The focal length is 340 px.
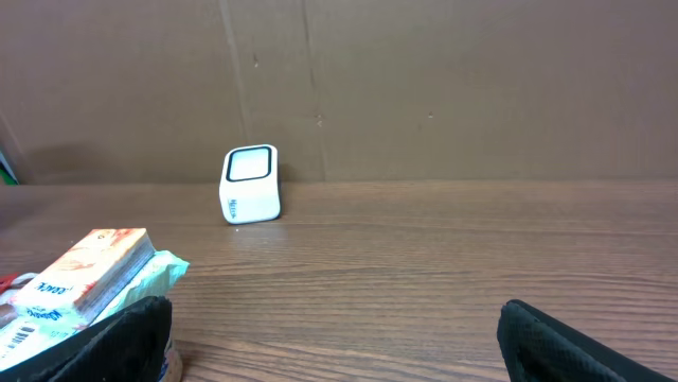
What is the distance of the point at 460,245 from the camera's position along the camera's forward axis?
0.431 metres

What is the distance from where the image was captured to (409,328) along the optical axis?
1.051ft

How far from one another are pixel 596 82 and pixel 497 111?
13.8 centimetres

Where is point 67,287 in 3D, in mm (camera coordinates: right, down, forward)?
(-173, 63, 219)

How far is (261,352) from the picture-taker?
31.3cm

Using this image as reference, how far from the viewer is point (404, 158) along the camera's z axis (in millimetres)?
613

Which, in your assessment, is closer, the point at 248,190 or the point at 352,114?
the point at 248,190

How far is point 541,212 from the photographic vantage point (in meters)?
0.483

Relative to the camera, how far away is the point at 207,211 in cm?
59.7

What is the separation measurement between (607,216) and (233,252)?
507 mm

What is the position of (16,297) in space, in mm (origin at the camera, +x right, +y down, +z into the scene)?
(-203, 68, 216)

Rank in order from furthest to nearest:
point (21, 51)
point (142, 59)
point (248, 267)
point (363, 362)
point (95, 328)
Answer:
point (21, 51)
point (142, 59)
point (248, 267)
point (363, 362)
point (95, 328)

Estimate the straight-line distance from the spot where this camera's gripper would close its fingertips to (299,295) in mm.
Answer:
296

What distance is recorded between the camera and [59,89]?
2.354 ft

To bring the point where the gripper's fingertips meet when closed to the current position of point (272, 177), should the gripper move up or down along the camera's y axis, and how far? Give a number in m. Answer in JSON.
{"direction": "up", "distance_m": 0.053}

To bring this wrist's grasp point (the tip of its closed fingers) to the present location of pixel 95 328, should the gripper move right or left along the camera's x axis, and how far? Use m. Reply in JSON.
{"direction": "left", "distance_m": 0.051}

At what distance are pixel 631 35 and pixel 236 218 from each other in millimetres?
619

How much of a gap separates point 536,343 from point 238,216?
499 mm

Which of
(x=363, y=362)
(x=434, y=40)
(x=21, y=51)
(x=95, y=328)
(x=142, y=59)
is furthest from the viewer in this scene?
(x=21, y=51)

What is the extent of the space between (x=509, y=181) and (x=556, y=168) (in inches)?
2.98

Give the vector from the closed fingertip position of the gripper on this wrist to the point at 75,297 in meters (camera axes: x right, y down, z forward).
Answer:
(-0.160, 0.032, 0.115)

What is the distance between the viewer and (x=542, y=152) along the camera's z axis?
1.826 ft

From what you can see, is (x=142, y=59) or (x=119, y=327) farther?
(x=142, y=59)

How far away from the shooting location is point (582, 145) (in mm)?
539

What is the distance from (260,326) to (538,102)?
0.509 metres

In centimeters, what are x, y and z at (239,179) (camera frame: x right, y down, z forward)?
(-15.0, -1.5, 53.6)
